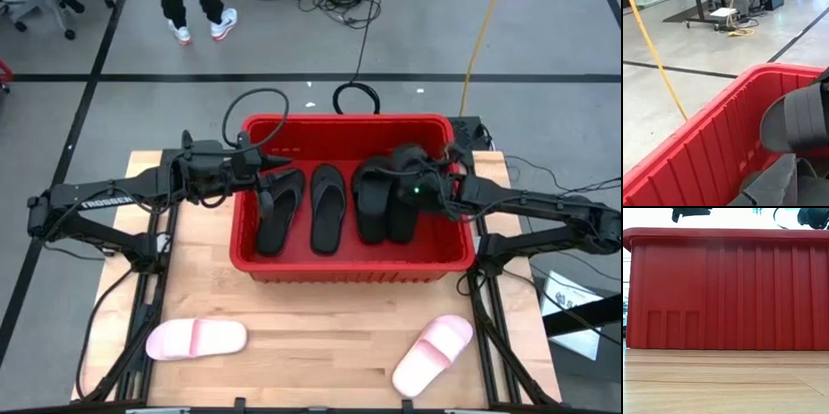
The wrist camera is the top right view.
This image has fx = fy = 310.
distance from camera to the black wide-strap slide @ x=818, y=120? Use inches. 16.6
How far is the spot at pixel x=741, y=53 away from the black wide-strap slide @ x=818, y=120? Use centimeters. 305.2
